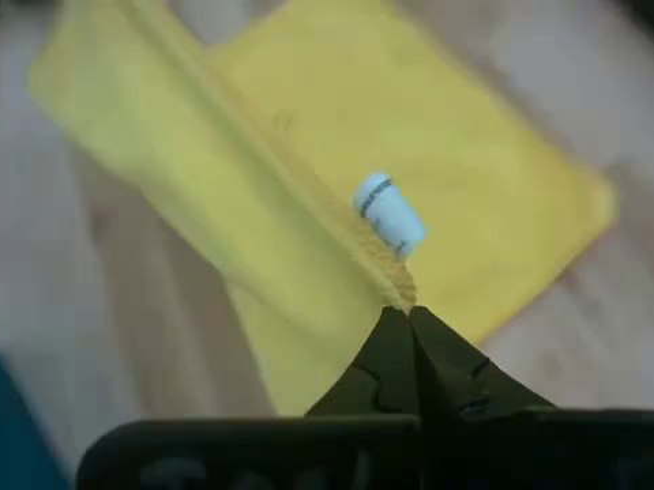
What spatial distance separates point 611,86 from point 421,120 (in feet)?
0.40

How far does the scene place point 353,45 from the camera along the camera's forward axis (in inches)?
12.99

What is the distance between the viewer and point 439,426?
2.87 inches

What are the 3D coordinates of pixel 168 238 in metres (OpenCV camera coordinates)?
(-0.106, -0.004, 0.307)

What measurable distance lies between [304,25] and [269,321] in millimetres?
233

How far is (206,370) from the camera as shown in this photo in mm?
267

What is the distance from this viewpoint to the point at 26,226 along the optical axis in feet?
1.11

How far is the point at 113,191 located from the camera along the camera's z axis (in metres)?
0.33

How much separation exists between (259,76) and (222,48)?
0.157 ft

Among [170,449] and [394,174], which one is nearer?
[170,449]

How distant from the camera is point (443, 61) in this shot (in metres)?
0.31

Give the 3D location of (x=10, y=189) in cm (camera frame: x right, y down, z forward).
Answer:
(-24.2, -4.2, 35.6)

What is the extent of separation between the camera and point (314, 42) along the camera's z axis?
33.9 centimetres

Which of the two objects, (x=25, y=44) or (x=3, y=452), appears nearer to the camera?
(x=3, y=452)

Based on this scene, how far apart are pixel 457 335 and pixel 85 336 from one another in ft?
0.92

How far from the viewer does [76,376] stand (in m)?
0.29

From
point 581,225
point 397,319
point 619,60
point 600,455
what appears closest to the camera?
point 600,455
